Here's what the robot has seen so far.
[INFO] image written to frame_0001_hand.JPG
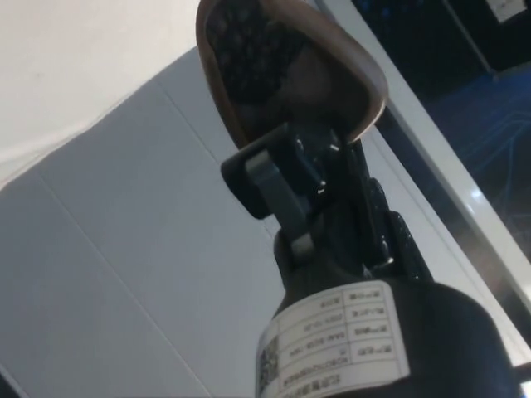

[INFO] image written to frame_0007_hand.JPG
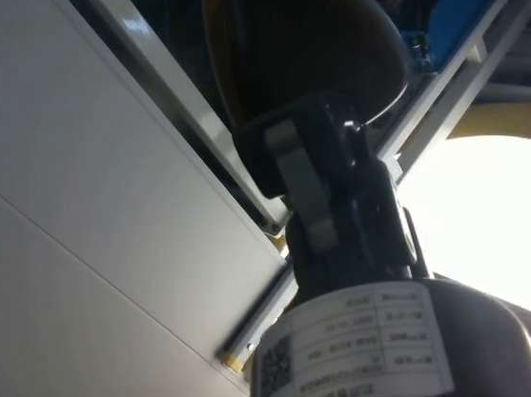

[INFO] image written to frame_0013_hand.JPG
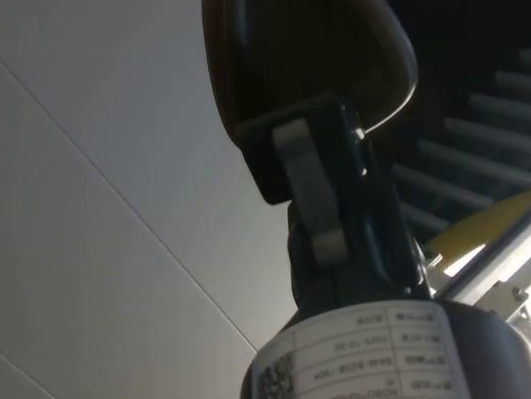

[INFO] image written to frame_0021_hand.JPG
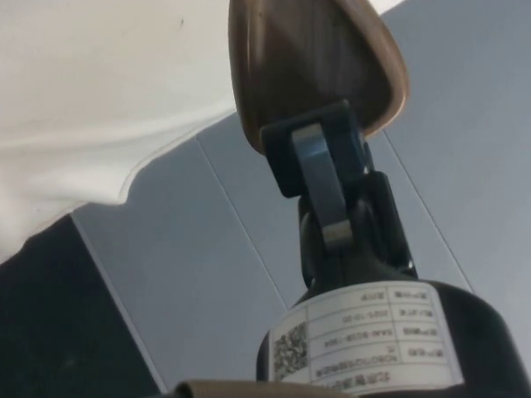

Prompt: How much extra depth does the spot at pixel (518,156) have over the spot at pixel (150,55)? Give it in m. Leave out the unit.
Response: 0.73

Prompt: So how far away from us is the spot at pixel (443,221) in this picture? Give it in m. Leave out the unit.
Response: 1.18

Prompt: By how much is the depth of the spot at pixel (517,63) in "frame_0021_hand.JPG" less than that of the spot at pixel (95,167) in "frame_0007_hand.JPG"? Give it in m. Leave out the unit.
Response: 0.31

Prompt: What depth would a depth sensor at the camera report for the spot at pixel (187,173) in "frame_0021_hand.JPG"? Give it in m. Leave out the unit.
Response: 1.31

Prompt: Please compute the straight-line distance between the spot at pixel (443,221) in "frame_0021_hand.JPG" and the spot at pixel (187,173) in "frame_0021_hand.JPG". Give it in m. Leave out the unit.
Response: 0.61

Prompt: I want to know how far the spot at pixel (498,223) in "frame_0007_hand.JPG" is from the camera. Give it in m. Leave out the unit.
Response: 1.93

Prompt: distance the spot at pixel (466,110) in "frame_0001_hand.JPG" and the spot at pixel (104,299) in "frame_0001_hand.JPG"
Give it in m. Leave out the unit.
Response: 2.04

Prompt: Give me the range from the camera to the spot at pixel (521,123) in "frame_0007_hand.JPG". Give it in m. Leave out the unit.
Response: 2.03

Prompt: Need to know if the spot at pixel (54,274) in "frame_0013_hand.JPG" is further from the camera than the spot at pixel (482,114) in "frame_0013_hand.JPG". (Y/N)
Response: N

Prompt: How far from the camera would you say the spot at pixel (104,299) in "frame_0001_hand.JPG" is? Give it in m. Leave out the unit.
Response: 1.39

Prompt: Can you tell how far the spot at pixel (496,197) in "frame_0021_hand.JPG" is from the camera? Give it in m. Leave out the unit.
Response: 1.15

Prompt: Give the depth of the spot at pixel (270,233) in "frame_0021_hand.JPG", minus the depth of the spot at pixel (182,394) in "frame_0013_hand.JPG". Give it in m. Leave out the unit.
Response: -0.25

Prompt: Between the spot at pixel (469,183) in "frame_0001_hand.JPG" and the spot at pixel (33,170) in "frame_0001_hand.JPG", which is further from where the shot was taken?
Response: spot at pixel (469,183) in "frame_0001_hand.JPG"

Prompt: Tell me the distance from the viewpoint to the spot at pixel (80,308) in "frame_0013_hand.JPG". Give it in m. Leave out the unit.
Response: 1.34

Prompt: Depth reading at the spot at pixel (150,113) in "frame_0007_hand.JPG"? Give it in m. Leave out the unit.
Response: 1.48

